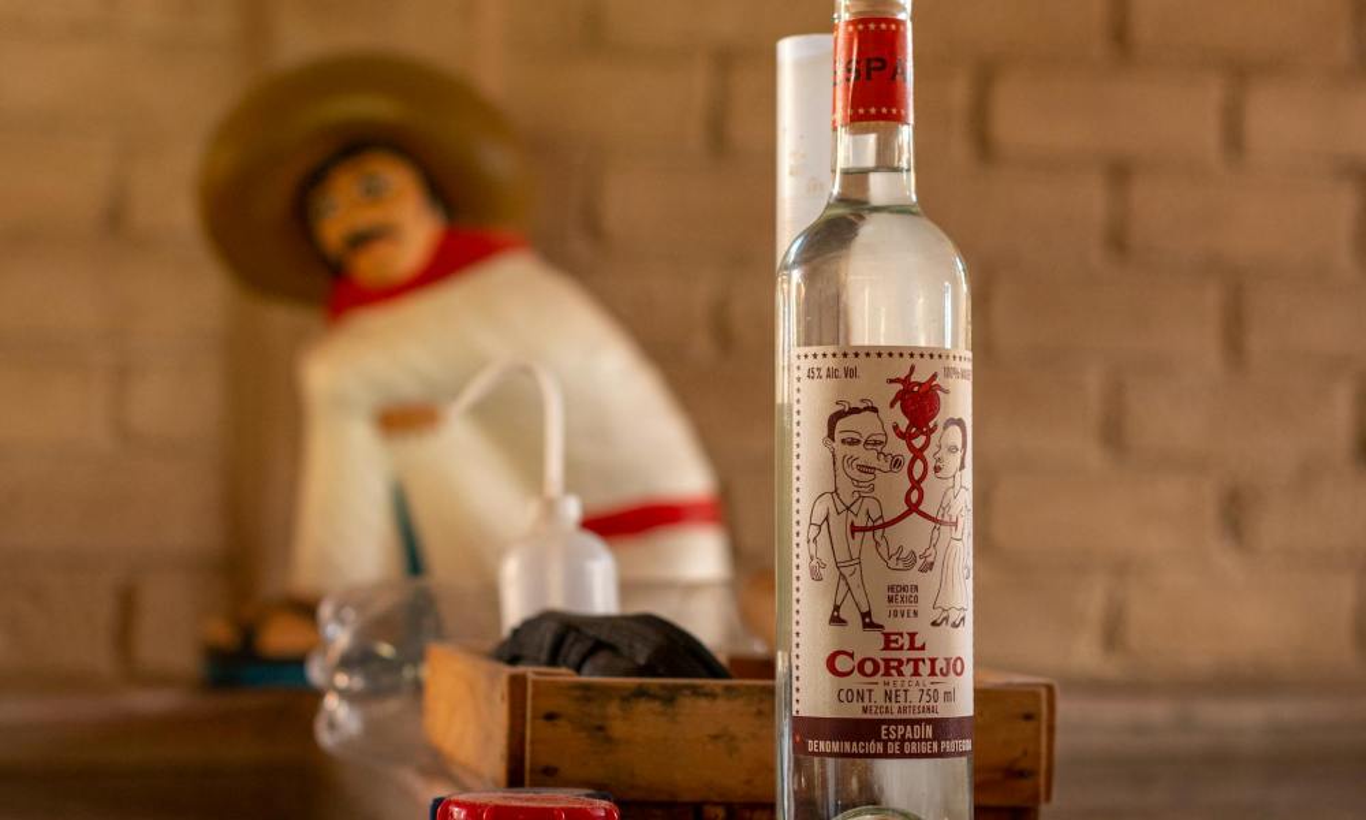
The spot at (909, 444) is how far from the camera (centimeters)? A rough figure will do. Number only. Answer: 98
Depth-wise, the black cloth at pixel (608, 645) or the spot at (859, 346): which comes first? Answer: spot at (859, 346)
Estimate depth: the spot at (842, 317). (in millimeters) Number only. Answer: 1001
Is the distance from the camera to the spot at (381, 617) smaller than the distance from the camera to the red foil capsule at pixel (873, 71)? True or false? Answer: false
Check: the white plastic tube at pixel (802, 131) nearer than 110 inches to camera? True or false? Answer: true
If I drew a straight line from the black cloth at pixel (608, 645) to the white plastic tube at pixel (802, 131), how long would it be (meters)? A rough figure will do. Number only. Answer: 0.23
